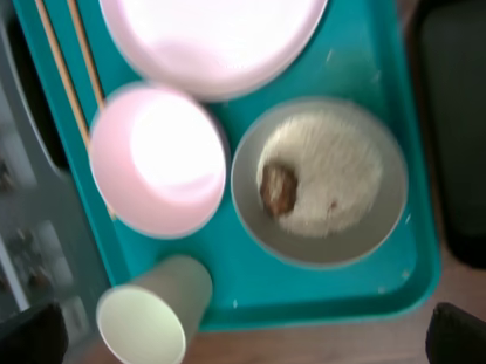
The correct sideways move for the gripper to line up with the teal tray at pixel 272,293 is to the right.
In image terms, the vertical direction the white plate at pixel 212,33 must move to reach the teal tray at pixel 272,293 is down.
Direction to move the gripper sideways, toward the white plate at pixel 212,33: left.
